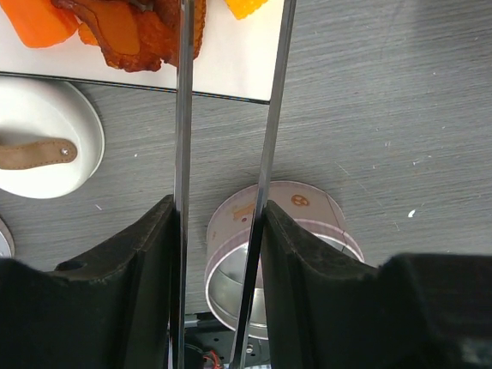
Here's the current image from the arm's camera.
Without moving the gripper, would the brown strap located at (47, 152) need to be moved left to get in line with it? No.
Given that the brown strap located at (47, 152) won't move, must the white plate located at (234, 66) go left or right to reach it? left
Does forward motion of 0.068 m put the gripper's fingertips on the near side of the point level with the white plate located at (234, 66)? Yes.
